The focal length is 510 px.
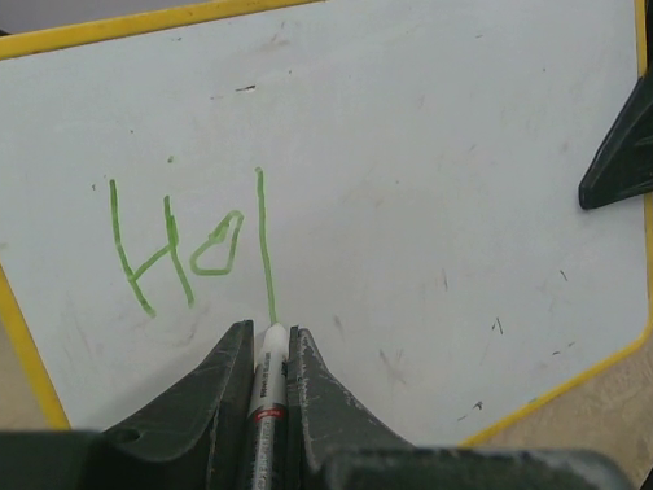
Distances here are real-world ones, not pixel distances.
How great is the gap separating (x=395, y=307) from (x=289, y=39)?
0.358 ft

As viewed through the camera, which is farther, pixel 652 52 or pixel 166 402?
pixel 652 52

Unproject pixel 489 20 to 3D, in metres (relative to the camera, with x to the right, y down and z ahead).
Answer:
(0.065, -0.090, 0.206)

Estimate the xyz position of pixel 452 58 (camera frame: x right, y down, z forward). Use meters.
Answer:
(0.049, -0.073, 0.201)

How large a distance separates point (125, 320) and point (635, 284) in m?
0.257

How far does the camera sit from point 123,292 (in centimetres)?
15.6

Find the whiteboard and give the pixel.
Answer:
(420,158)

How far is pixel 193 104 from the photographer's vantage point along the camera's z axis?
6.19 inches

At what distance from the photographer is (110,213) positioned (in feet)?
0.494

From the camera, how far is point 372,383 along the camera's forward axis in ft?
0.676

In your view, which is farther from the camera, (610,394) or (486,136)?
(610,394)

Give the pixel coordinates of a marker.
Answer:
(266,412)

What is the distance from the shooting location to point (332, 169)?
0.603ft

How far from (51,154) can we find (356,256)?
0.359 feet

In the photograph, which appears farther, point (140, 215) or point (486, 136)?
point (486, 136)

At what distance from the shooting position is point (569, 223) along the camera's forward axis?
0.245m

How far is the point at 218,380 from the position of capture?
101 millimetres

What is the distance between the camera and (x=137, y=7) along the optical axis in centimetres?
61.8

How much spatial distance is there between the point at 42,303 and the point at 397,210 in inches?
5.06
